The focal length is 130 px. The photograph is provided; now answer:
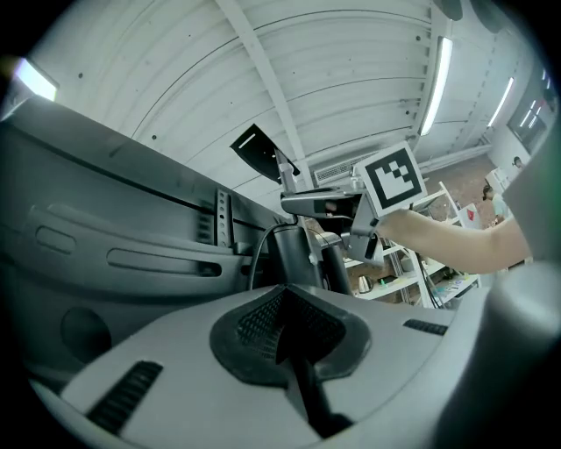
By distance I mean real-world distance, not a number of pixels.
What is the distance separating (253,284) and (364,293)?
5.816 feet

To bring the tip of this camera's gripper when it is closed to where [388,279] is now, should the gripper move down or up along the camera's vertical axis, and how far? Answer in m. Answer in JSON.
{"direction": "down", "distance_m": 0.738}

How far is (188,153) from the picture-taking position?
4.267 ft

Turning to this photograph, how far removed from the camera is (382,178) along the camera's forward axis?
0.117 m

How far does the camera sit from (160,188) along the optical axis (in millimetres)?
163

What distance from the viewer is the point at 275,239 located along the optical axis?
5.72 inches

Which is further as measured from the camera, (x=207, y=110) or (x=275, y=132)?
(x=275, y=132)

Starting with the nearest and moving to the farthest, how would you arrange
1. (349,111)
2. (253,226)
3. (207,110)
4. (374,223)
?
(374,223), (253,226), (207,110), (349,111)

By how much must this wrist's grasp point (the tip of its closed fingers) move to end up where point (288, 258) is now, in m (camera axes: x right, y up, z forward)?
(-0.002, 0.016, 0.024)

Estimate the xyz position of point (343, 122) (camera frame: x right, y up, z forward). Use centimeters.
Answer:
(73.7, 121.5, 131.5)

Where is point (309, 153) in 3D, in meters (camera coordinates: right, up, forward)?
(0.379, 0.960, 1.710)

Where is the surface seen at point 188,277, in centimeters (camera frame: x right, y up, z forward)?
(-6.8, -4.0, 7.9)

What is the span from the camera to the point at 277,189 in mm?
2241

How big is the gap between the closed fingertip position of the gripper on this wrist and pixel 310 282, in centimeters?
3.0

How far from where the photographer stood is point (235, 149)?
373mm

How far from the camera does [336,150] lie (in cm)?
147.2

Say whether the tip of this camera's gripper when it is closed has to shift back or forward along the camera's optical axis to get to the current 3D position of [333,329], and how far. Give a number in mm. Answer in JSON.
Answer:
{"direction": "back", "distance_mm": 49}

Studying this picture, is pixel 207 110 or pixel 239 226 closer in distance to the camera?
pixel 239 226

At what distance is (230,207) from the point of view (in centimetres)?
23.0

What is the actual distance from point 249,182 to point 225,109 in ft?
3.569

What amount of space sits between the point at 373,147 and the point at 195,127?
242.9cm

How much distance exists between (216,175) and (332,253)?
1.913m

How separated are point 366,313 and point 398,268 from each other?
7.975 ft

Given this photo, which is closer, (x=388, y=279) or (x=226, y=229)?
(x=226, y=229)

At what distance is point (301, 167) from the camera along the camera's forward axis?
166.4cm

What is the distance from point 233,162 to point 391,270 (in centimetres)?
282.2

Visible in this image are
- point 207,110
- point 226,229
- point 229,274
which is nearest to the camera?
point 229,274
